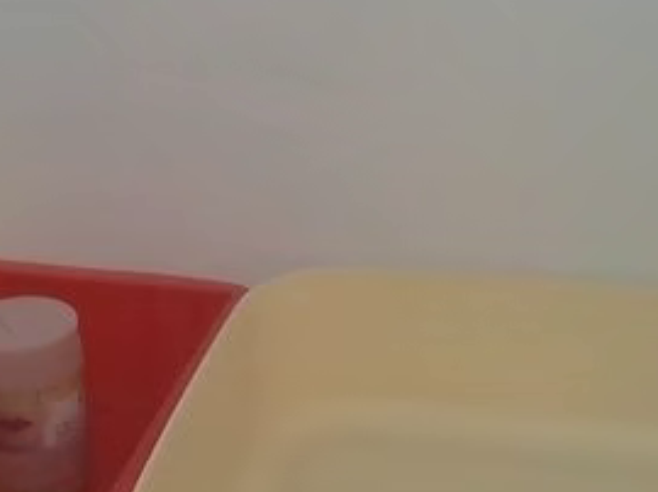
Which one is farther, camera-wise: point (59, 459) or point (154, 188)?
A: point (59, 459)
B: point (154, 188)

B

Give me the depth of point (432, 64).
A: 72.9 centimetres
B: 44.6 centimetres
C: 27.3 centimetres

B

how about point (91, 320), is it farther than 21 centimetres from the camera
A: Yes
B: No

A

